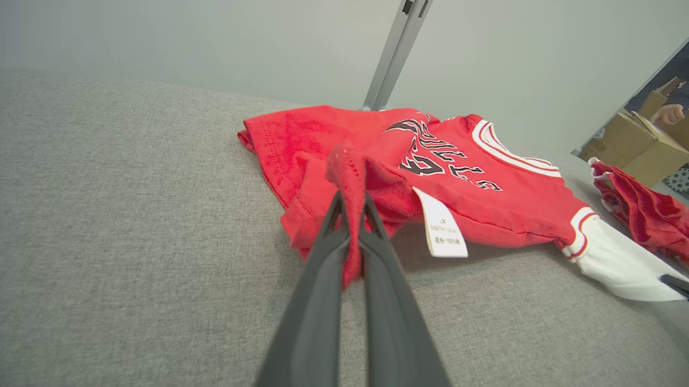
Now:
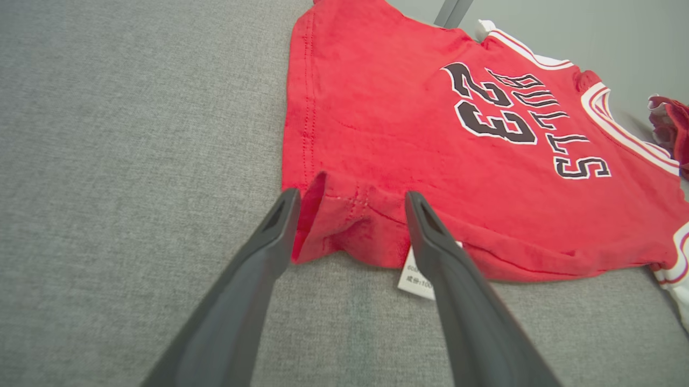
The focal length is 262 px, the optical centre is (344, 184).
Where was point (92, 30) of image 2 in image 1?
out of view
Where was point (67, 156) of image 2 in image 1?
out of view
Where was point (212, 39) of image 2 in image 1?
[58, 298]
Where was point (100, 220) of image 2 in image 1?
out of view
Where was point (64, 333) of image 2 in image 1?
out of view
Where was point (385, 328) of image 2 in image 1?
out of view
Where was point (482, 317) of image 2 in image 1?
on the gripper
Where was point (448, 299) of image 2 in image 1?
on the gripper
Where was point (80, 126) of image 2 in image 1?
out of view
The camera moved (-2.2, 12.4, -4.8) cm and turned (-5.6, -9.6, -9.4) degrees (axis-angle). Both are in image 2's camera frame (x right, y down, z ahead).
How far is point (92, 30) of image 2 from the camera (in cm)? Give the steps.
Match in image 1: out of view, so can't triangulate
Estimated depth ≈ 16.0 cm
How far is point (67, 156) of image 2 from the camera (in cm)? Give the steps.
Match in image 1: out of view, so can't triangulate
Estimated depth ≈ 11.3 cm
